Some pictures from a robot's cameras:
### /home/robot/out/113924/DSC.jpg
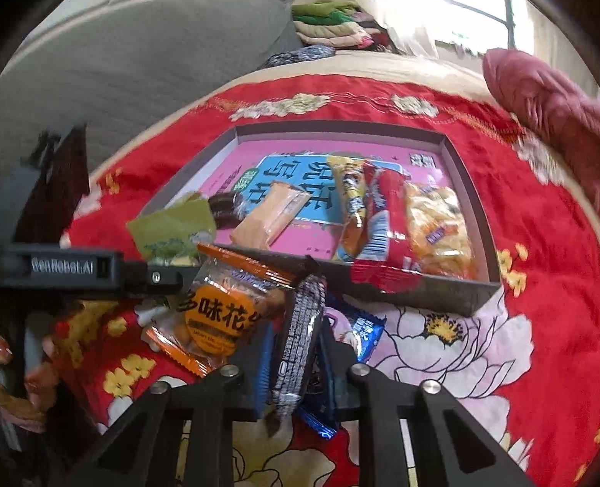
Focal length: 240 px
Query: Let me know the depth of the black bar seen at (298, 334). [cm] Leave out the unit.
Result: 9.5
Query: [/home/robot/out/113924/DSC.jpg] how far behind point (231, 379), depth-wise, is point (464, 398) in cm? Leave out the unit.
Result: 2.1
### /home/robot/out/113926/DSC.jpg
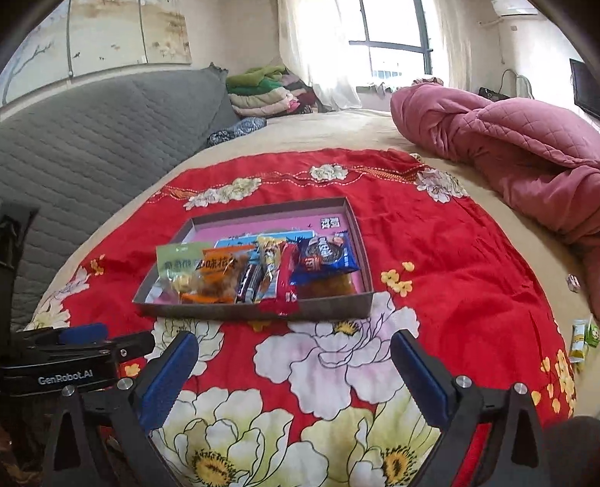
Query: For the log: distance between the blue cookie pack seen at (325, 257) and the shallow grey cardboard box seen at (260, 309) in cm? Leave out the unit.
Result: 8.3
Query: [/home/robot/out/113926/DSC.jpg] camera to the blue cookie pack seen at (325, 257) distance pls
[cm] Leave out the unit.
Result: 23.2
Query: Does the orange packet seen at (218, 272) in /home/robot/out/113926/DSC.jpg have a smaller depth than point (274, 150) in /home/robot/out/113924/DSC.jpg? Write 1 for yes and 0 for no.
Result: 1
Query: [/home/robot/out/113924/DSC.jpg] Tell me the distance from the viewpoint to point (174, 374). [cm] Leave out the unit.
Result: 12.1
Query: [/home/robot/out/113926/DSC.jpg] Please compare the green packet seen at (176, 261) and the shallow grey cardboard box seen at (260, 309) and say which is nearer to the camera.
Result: shallow grey cardboard box
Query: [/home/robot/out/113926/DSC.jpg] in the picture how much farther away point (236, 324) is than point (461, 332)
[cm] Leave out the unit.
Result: 5.6
